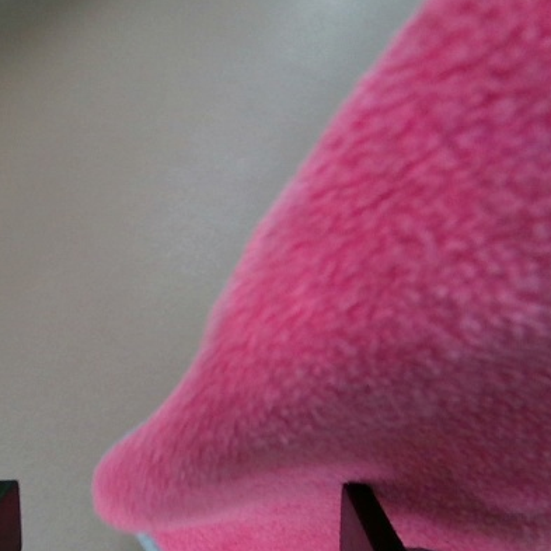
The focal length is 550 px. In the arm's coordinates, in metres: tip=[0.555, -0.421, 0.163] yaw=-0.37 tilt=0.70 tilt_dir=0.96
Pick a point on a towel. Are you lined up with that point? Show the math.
Towel: at (438, 311)
Where the gripper would land if lowered straight down: (183, 494)
Gap right in the image: about 0.034 m
Gap up in the image: about 0.011 m
Image right, in the arm's axes = (cos(yaw), sin(yaw)) = (cos(-0.37), sin(-0.37)) = (0.932, -0.362)
Image up, in the arm's axes = (-sin(yaw), cos(yaw)) = (0.362, 0.932)
Move = gap right * image right + gap up * image up = 0.034 * (0.932, -0.362) + 0.011 * (0.362, 0.932) = (0.036, -0.002) m
New position = tip + move = (0.555, -0.421) + (0.036, -0.002) = (0.591, -0.423) m
Length of the move = sqrt(0.036^2 + (-0.002)^2) = 0.036 m
Lined up (within 0.02 m)? 0.036 >= 0.02, so no
